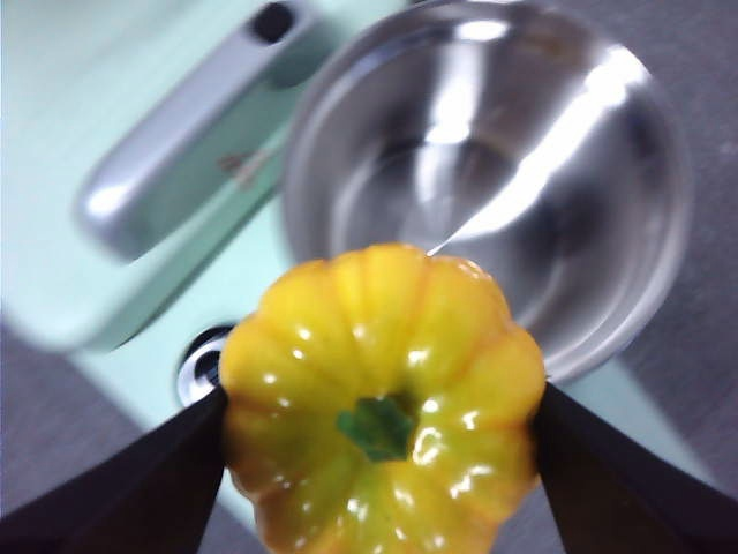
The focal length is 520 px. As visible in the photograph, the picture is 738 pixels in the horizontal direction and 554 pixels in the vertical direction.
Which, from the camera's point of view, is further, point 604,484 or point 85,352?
point 85,352

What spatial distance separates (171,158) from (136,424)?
0.180m

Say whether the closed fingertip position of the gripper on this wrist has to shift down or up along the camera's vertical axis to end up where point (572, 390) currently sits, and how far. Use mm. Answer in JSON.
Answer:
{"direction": "down", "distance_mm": 42}

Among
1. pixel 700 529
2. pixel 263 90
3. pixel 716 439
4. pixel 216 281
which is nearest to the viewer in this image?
pixel 700 529

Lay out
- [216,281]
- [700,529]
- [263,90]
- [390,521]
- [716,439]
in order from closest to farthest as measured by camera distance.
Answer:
[700,529] < [390,521] < [263,90] < [216,281] < [716,439]

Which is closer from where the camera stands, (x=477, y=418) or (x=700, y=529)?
(x=700, y=529)

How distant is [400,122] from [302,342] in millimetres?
174

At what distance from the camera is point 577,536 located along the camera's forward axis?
9.7 centimetres

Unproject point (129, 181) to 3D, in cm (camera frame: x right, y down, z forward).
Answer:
(-9.9, -3.7, 20.8)

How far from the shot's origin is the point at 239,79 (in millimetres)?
217

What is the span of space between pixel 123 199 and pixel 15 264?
0.242 feet

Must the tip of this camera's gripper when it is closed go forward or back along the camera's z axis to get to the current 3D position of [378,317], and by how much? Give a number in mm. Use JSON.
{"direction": "back", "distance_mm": 20}

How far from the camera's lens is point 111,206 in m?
0.209

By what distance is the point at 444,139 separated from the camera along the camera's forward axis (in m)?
0.270

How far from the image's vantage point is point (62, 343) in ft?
0.783

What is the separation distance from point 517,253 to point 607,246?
53 millimetres

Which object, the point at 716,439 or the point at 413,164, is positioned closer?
the point at 413,164

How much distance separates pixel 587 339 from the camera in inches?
7.75

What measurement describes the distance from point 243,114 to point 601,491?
0.221 metres

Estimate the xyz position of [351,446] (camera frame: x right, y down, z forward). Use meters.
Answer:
(-0.005, 0.034, 0.102)

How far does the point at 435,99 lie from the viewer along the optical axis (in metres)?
0.248

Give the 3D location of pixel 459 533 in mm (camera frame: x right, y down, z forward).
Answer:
(15, 47, 94)

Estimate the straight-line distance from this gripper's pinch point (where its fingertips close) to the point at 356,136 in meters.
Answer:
0.152

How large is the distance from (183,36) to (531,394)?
0.248m

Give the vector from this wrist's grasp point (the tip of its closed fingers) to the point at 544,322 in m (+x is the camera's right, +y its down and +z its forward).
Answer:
(0.074, -0.008, 0.111)

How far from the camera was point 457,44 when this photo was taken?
0.730ft

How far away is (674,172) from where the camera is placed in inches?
7.88
